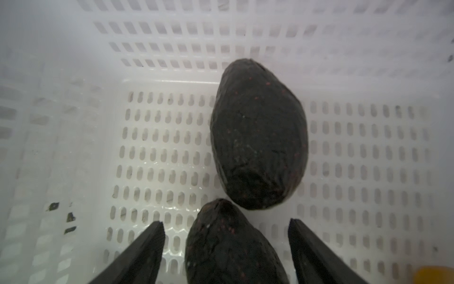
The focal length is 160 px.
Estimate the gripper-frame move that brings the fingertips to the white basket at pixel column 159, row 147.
left by 0.055 meters; up by 0.017 meters; forward by 0.060 meters
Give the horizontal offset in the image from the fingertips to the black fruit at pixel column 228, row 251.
right by 0.003 meters
